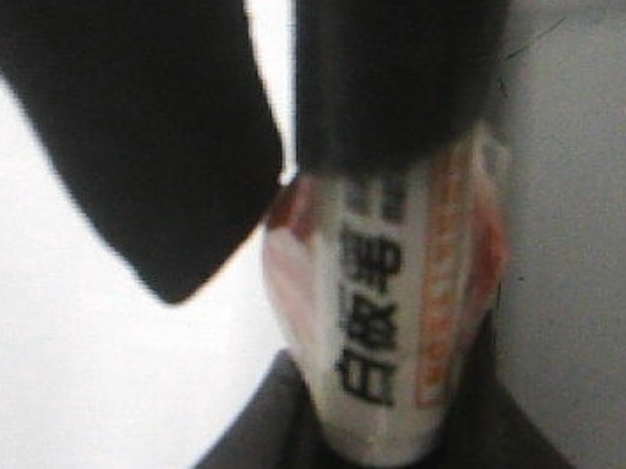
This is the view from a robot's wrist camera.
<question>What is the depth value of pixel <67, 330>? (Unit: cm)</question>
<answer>33.9 cm</answer>
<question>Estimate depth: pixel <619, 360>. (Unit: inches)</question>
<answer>41.1 in</answer>
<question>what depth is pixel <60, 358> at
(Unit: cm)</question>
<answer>33.7 cm</answer>
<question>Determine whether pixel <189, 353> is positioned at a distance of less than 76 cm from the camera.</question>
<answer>yes</answer>
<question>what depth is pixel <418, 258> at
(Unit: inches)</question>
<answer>3.7 in</answer>
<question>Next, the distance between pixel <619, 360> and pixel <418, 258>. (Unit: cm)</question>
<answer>103.0 cm</answer>
